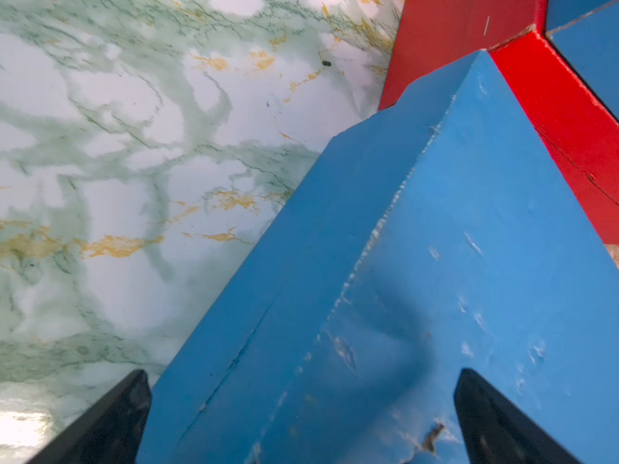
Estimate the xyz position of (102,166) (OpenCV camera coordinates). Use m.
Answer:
(-0.111, -0.033, 0.160)

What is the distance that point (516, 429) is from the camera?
73mm

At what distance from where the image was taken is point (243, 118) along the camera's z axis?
199 millimetres

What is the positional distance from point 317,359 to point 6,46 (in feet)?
0.645

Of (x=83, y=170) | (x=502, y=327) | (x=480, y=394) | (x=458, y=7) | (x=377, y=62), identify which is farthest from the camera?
(x=377, y=62)

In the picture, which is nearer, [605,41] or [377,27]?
[605,41]

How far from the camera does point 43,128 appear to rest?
0.148m

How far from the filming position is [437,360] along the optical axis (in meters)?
0.112

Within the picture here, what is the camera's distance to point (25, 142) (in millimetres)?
144

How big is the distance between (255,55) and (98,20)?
0.090 m

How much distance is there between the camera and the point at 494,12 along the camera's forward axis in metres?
0.177

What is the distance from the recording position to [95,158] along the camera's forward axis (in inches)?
6.25

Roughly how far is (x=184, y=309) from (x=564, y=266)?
7.67 inches

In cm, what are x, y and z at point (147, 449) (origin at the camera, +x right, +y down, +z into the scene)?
(-6.4, 7.9, 12.5)

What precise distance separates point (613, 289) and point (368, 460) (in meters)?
0.163

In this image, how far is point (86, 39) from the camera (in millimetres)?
156

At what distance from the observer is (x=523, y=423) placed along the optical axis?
0.075 metres

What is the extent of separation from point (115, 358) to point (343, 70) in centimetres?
23.4

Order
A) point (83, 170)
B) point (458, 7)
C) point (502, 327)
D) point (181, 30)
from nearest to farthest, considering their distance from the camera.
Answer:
point (502, 327)
point (83, 170)
point (181, 30)
point (458, 7)

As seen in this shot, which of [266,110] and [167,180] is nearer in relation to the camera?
[167,180]

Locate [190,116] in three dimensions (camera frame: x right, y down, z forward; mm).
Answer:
(-72, -66, 183)

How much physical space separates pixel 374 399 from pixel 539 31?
177 mm

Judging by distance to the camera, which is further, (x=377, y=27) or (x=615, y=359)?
(x=377, y=27)
